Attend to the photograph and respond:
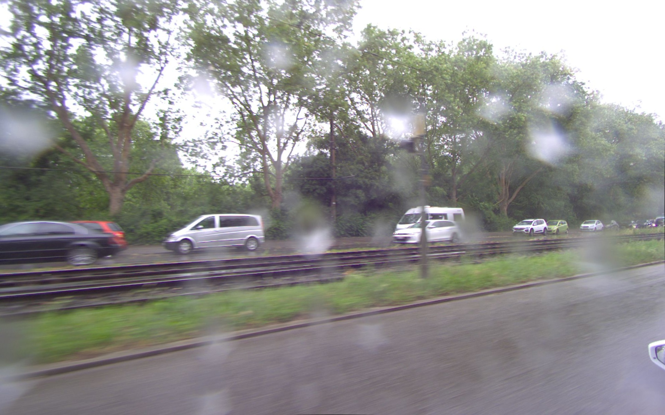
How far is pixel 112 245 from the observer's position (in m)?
11.3

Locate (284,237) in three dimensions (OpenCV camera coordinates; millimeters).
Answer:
(-3702, 1889, 24831)

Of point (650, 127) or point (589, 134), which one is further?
point (650, 127)

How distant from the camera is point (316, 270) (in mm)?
8734

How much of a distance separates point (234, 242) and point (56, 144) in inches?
451

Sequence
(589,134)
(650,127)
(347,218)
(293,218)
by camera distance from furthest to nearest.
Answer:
(650,127), (589,134), (347,218), (293,218)

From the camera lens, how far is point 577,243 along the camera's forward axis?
37.9ft

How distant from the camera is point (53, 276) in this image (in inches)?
277

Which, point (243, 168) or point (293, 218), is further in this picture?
point (243, 168)

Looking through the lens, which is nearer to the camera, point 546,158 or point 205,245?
point 205,245

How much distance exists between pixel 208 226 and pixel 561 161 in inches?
1619

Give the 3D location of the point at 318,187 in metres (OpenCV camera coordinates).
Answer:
(-1.28, -1.69, 26.72)

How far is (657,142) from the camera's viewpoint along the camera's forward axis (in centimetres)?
5563

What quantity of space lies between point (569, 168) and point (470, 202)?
43.4 feet

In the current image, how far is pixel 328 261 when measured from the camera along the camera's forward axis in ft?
31.5

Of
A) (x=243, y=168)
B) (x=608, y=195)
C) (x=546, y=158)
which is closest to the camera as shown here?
(x=243, y=168)

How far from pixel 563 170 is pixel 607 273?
37.6 m

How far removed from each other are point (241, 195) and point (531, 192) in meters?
36.9

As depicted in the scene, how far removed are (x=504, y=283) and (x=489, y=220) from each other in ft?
117

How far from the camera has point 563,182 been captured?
2131 inches

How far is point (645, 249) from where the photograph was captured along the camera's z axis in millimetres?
11658

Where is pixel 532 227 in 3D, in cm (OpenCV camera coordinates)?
(1950, 164, 3363)

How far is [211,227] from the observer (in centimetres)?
1652
